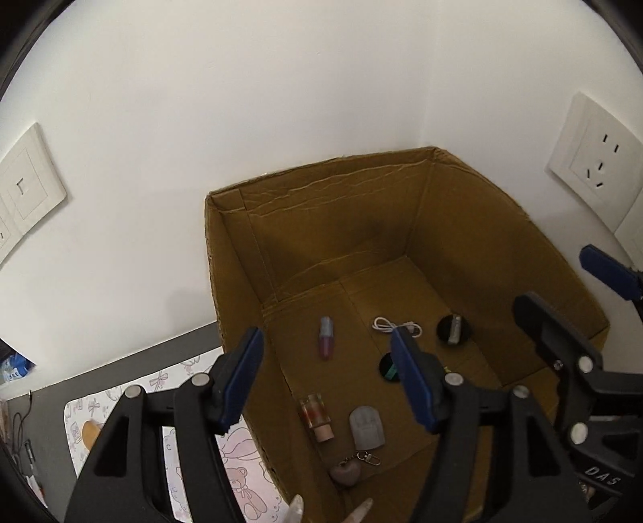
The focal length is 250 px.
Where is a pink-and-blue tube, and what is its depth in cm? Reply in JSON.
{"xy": [326, 338], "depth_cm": 31.6}
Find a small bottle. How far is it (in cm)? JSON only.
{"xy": [316, 416], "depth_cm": 24.7}
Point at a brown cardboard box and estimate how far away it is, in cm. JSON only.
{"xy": [342, 225], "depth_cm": 30.9}
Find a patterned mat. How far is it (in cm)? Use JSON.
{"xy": [175, 378], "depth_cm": 29.7}
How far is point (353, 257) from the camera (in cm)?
36.8
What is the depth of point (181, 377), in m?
0.30
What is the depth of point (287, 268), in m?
0.33
